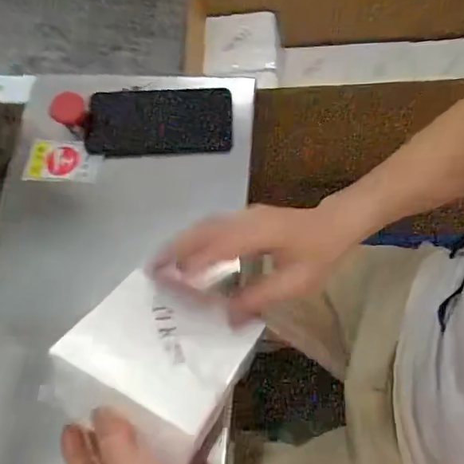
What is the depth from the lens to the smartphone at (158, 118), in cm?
57.4
